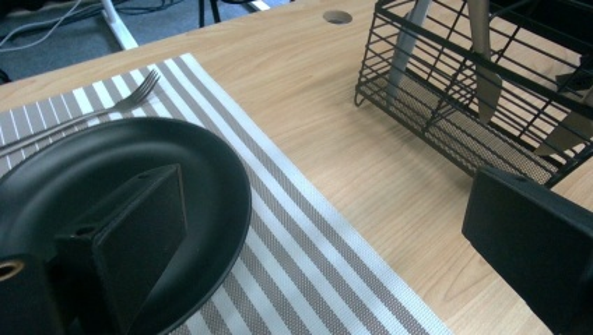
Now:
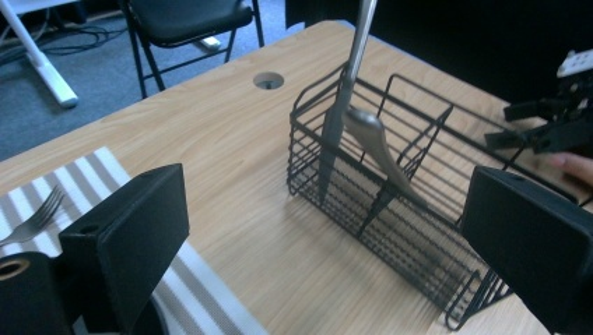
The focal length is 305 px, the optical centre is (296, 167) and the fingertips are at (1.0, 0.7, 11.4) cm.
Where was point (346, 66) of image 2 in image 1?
out of view
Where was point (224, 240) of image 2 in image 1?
[293, 132]
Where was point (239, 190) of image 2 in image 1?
[308, 97]
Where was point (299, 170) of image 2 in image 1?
[370, 80]
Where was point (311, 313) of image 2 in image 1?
[370, 195]
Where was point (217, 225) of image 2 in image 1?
[287, 120]
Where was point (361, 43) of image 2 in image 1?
out of view
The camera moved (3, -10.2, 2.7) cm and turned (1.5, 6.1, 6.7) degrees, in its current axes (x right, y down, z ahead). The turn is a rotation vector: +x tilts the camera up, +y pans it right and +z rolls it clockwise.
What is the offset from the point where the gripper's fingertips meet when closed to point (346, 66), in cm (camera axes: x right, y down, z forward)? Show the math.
Match in image 1: out of view, so can't triangulate
Depth: about 27.2 cm
Right of the camera = (x - centre x) * depth / focal length = (346 - 296) * 27.2 / 305 = 4.5 cm
Down from the camera = (y - centre y) * depth / focal length = (66 - 167) * 27.2 / 305 = -9.0 cm
From the fingertips = (right, down, depth) - fingertips = (4.5, -9.0, 27.2) - (1.0, 0.7, 11.4) = (3.5, -9.7, 15.8) cm
Between the fingers? no
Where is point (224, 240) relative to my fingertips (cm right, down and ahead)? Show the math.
Match in image 1: (293, 132)
Lens distortion: small
Without the rotation = (293, 132) rotated by (-1.5, -6.1, -6.7) degrees = (257, 142)
Shift in y = 142 - 240 = -98 px
Pixels from centre = 142 - 167 = -25 px
Depth = (focal length * move down - pixels from centre * move ahead) / shift = (305 * (-10.2) - (-25) * 2.7) / (-98) = (-3111 - (-67.5)) / (-98) = -3043.5 / (-98) = 31.1 cm
Right of the camera = (x - centre x) * depth / focal length = (224 - 296) * 31.1 / 305 = -7.3 cm
Down from the camera = (y - centre y) * depth / focal length = (240 - 167) * 31.1 / 305 = 7.4 cm
From the fingertips = (right, down, depth) - fingertips = (-7.3, 7.4, 31.1) - (1.0, 0.7, 11.4) = (-8.3, 6.7, 19.7) cm
Between the fingers? no
